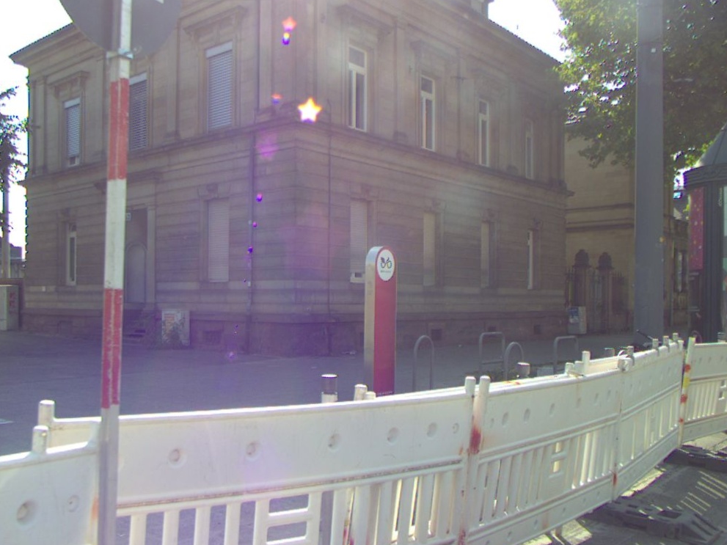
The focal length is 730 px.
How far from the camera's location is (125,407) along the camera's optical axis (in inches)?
339

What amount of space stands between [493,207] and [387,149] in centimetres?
597

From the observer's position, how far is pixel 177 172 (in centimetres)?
1951

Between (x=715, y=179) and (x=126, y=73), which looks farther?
(x=715, y=179)

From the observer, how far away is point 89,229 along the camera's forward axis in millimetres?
21964

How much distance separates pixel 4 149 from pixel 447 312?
1355 centimetres

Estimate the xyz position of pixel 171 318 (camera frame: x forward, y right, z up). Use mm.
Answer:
(18855, -5103, -1184)

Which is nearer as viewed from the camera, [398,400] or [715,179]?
[398,400]

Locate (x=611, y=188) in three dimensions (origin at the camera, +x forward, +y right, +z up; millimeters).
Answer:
(36441, 11222, 3711)

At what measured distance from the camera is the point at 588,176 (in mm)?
37075

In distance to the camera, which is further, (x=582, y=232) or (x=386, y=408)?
(x=582, y=232)

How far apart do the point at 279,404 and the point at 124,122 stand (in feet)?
24.8

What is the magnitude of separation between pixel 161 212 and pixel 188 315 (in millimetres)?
3052

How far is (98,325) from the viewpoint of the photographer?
70.6ft

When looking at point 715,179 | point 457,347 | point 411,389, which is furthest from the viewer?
point 457,347

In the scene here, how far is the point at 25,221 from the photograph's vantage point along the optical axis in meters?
24.4

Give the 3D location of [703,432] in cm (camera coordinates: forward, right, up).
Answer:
(775, 326, -151)

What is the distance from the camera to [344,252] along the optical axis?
18.4m

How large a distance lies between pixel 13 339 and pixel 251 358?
951 cm

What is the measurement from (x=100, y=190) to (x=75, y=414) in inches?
595

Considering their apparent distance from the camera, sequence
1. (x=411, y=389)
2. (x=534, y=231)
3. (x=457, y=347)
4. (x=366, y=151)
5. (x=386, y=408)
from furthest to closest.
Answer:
(x=534, y=231) → (x=457, y=347) → (x=366, y=151) → (x=411, y=389) → (x=386, y=408)

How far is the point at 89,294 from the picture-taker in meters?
21.9

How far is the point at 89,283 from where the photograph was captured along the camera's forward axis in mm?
21970
